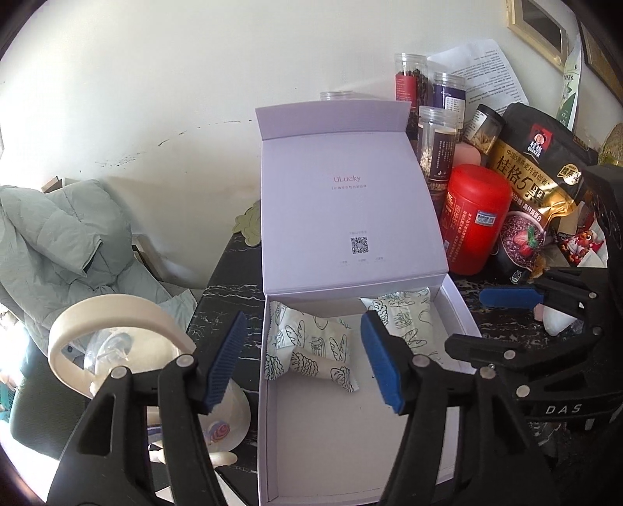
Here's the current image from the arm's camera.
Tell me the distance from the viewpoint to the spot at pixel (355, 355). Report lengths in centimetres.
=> Roughly 25.2 centimetres.
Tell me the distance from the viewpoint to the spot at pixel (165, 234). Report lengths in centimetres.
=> Roughly 66.7 centimetres.
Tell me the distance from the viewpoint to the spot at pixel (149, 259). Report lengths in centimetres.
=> Roughly 75.1 centimetres.
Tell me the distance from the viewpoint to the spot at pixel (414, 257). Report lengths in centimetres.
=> Roughly 26.3 centimetres.
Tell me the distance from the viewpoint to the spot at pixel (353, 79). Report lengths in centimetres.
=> Roughly 35.6 centimetres.
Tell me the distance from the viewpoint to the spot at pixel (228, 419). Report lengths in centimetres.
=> Roughly 13.6 centimetres.
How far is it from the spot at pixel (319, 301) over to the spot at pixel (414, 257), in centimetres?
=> Roughly 12.5 centimetres.
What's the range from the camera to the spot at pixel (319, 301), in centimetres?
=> Roughly 27.2 centimetres.
